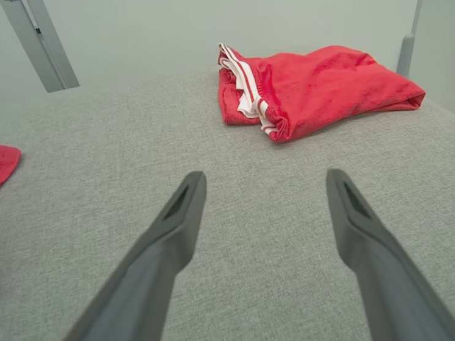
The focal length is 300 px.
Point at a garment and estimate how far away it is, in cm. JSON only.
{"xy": [291, 93], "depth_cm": 31.2}
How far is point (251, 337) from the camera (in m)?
0.170
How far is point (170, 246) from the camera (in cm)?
8.0
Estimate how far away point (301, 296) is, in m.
0.184
